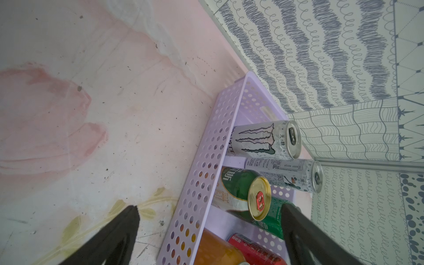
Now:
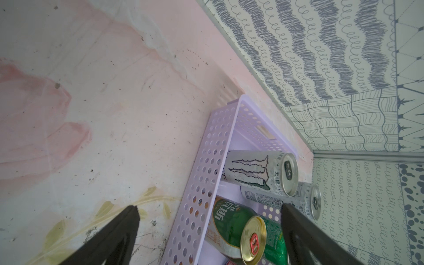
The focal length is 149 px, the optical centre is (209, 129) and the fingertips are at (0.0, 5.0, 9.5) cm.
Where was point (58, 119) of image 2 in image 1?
[78, 119]
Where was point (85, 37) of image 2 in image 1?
[106, 44]
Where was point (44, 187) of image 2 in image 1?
[63, 183]
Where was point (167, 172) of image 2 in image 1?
[175, 173]
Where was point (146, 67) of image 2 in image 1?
[159, 73]
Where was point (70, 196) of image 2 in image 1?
[86, 193]
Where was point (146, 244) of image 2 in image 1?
[154, 244]
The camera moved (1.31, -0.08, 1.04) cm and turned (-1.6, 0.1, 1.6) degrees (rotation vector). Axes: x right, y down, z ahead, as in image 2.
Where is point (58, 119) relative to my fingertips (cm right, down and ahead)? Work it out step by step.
Same point in image 1: (78, 119)
Lens distortion: small
Corrected for the turn = (78, 119) rotated by (1.6, -0.1, -1.6) degrees = (77, 118)
Shift in x = 77 - 58 = 19 px
Pixels from centre = 77 - 209 = -132 px
Depth = (focal length * move right - pixels from centre * move ahead) / shift = (149 * 1.31 - (-132) * 1.04) / 19 = (195.19 - (-137.28)) / 19 = 332.47 / 19 = 17.5 cm
Right of the camera = (x - centre x) * depth / focal length = (58 - 209) * 17.5 / 149 = -17.7 cm
Down from the camera = (y - centre y) * depth / focal length = (119 - 129) * 17.5 / 149 = -1.2 cm
Offset = (right, down, depth) - fingertips = (-17.7, -1.2, 17.5) - (0.0, 5.0, 9.5) = (-17.7, -6.2, 8.0) cm
Between the fingers? no
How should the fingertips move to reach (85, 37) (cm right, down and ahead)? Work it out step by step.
Same point in image 1: (106, 44)
Lens distortion: small
Corrected for the turn = (106, 44) rotated by (1.6, -0.1, -1.6) degrees = (101, 41)
Shift in x = 101 - 85 = 16 px
Pixels from centre = 101 - 209 = -108 px
Depth = (focal length * move right - pixels from centre * move ahead) / shift = (149 * 1.31 - (-108) * 1.04) / 16 = (195.19 - (-112.32)) / 16 = 307.51 / 16 = 19.2 cm
Right of the camera: about -16.0 cm
Down from the camera: about -11.1 cm
Offset = (right, down, depth) - fingertips = (-16.0, -11.1, 19.2) - (0.0, 5.0, 9.5) = (-16.0, -16.1, 9.7) cm
Between the fingers? no
